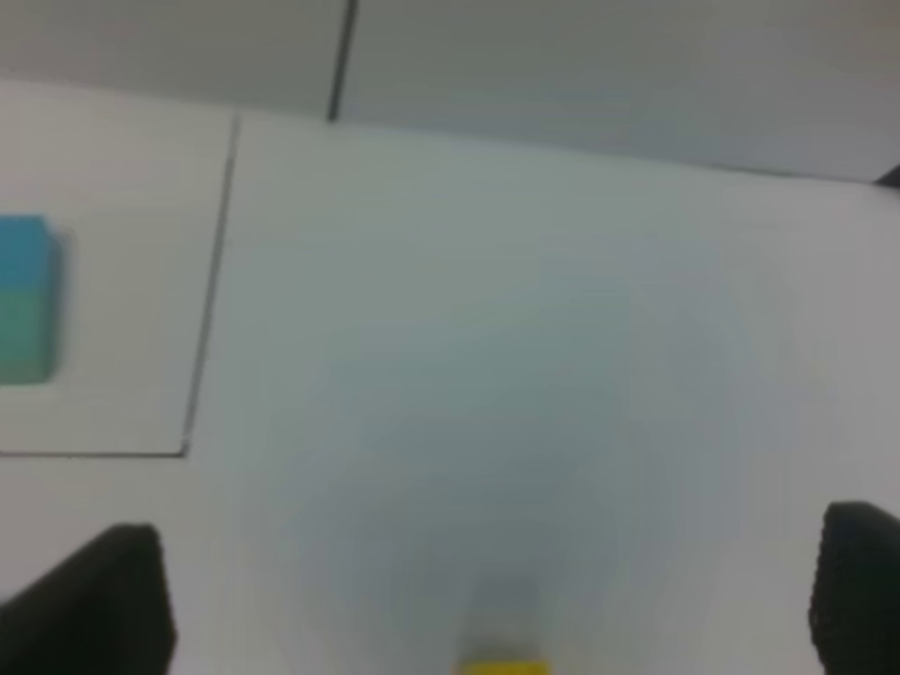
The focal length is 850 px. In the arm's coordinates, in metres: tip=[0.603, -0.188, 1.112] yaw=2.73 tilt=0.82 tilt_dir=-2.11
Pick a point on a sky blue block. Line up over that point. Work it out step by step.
Sky blue block: pixel (26, 242)
Where the gripper would land: below the picture
Error right in the picture ≈ -0.174 m
Error up in the picture ≈ 0.208 m
Picture right, in the arm's axes = (cos(yaw), sin(yaw)) = (cos(2.73), sin(2.73)) = (-0.916, 0.400)
Picture up, in the arm's axes = (-sin(yaw), cos(yaw)) = (-0.400, -0.916)
Move = error right * picture right + error up * picture up = -0.174 * (-0.916, 0.400) + 0.208 * (-0.400, -0.916) = (0.076, -0.260) m
Goal = tip + move = (0.603, -0.188) + (0.076, -0.260) = (0.679, -0.448) m
Distance to move = sqrt(0.076^2 + (-0.260)^2) = 0.271 m
Lined up before the move (within 0.02 m)? 0.271 >= 0.02, so no
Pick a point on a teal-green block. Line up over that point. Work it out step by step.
Teal-green block: pixel (23, 308)
Where the gripper would land: below the picture
Error right in the picture ≈ -0.171 m
Error up in the picture ≈ 0.173 m
Picture right, in the arm's axes = (cos(yaw), sin(yaw)) = (cos(2.73), sin(2.73)) = (-0.916, 0.400)
Picture up, in the arm's axes = (-sin(yaw), cos(yaw)) = (-0.400, -0.916)
Move = error right * picture right + error up * picture up = -0.171 * (-0.916, 0.400) + 0.173 * (-0.400, -0.916) = (0.087, -0.227) m
Goal = tip + move = (0.603, -0.188) + (0.087, -0.227) = (0.690, -0.415) m
Distance to move = sqrt(0.087^2 + (-0.227)^2) = 0.243 m
Lined up before the move (within 0.02 m)? 0.243 >= 0.02, so no
